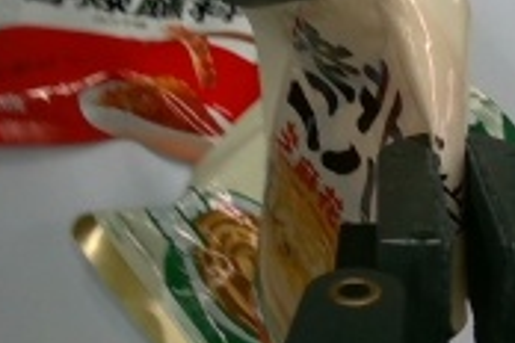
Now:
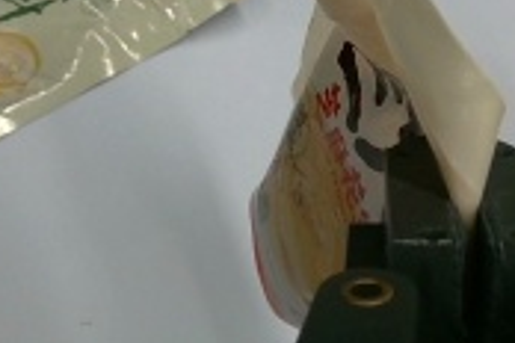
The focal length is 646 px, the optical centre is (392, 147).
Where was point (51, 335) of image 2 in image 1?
out of view
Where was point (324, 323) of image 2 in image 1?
on the gripper
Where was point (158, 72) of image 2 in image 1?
hidden
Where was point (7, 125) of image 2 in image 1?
out of view
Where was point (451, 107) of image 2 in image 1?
moved
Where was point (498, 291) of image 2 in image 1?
on the gripper
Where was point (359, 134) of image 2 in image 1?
moved
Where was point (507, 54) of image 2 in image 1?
out of view
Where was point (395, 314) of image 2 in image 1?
on the gripper
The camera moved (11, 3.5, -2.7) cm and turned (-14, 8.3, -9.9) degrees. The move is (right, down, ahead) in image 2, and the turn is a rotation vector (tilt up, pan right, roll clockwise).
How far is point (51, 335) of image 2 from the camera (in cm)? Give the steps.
Match in image 1: out of view, so can't triangulate
Estimated depth ≈ 26.8 cm
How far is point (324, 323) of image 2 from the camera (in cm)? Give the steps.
Match in image 1: it moves with the camera, so can't triangulate
Estimated depth ≈ 6.6 cm
